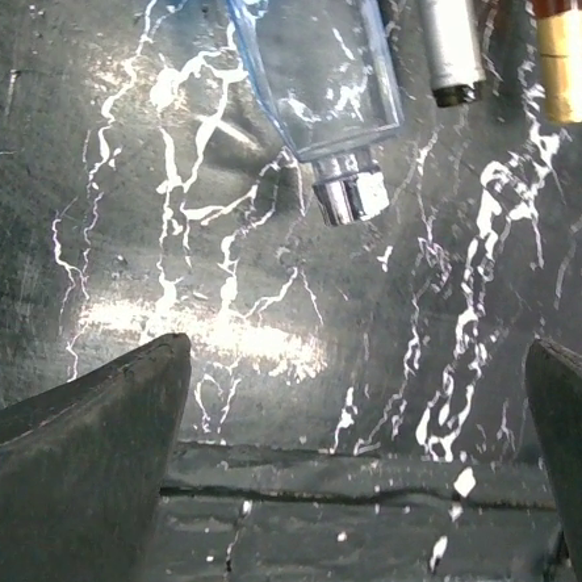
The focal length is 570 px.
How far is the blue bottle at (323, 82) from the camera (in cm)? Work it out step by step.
Physical size: about 5.8 cm
Edges: (259, 100), (390, 64)
Apparent size = sqrt((390 - 259)^2 + (100 - 64)^2) = 136 px
Distance from the camera = focal length * physical size / apparent size = 570 * 5.8 / 136 = 24.3 cm
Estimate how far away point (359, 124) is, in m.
0.24
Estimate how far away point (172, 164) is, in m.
0.29
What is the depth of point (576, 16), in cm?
32.6
